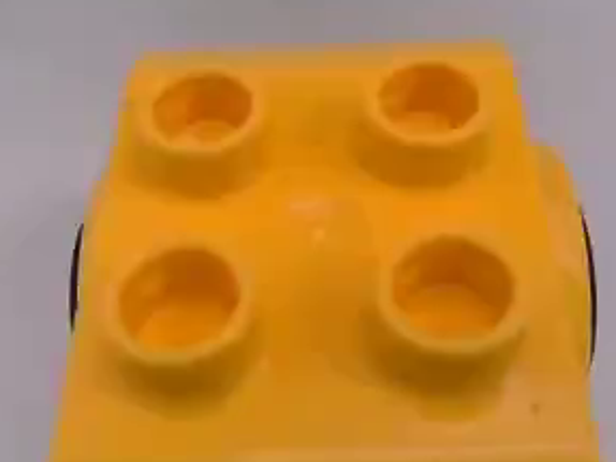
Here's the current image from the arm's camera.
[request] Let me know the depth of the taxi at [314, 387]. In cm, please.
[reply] 5.4 centimeters
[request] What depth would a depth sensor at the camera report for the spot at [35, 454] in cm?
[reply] 11.1 centimeters
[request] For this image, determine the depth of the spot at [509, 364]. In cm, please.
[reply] 5.4 centimeters
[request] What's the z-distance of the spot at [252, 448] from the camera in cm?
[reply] 5.2 centimeters
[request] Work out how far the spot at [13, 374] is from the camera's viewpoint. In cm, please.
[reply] 11.9 centimeters
